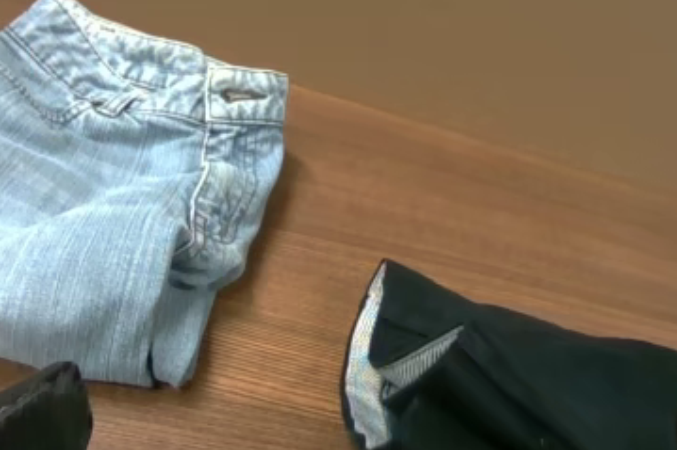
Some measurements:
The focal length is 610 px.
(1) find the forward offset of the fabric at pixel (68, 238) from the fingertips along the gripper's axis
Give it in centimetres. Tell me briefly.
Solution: Approx. 15.3 centimetres.
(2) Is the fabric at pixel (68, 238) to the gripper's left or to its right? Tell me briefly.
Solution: Left, as far as I can tell.
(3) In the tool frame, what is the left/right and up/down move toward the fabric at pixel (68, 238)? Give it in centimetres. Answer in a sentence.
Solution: Move the gripper 13.8 centimetres left and 6.7 centimetres down.
